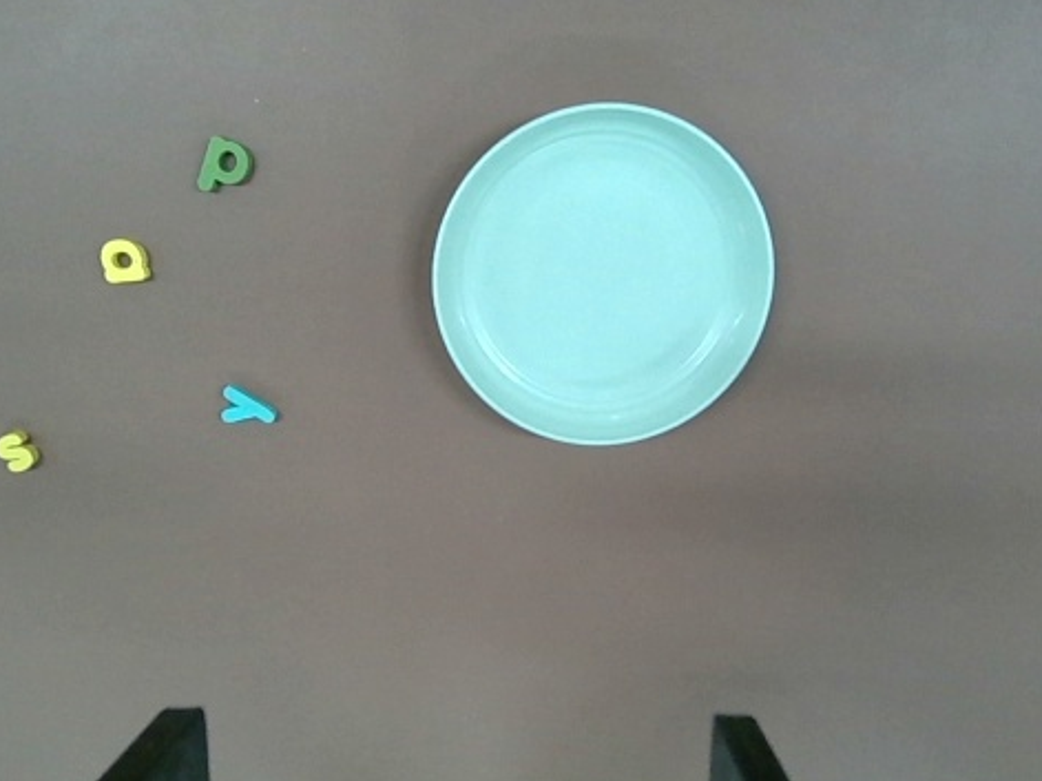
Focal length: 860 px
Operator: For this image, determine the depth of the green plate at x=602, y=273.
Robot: It's about 51.6 cm away.
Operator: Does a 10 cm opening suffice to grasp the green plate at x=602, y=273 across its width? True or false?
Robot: false
